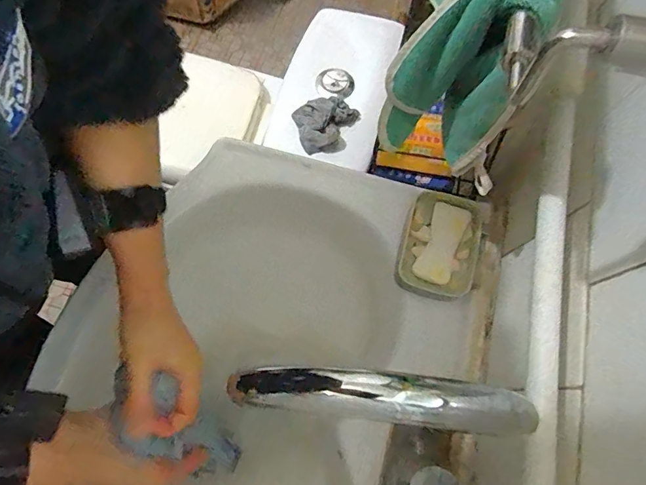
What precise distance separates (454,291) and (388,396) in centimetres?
31.0

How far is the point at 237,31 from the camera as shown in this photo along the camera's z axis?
63.87 inches

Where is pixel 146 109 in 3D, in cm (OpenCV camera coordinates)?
(-13.9, -10.5, 32.9)

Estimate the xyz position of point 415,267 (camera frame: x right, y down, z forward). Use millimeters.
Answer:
(108, 29, 508)

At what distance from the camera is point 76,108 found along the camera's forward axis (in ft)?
1.01

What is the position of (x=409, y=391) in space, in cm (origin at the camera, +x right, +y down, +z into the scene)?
(4.0, 6.9, 20.2)

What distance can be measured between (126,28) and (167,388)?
28.0 centimetres

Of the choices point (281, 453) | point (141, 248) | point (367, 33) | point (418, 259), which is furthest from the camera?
point (367, 33)

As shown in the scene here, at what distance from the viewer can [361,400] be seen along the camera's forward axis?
204 millimetres

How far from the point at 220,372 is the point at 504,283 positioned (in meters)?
0.41

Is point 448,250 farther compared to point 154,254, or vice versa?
point 448,250

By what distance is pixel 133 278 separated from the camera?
1.173 feet

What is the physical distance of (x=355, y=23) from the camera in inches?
32.32

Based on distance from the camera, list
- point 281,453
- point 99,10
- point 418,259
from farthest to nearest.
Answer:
point 281,453
point 418,259
point 99,10

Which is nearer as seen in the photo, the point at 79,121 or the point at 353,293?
the point at 79,121

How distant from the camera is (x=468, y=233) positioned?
52.4 centimetres

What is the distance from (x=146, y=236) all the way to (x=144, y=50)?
5.92 inches

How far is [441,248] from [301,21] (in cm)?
145.1

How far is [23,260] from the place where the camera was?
26.6 cm

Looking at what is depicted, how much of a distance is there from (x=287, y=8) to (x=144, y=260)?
160.6cm

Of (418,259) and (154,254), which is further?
(418,259)

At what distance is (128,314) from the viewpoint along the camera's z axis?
13.79 inches

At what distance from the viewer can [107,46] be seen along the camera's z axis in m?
0.29
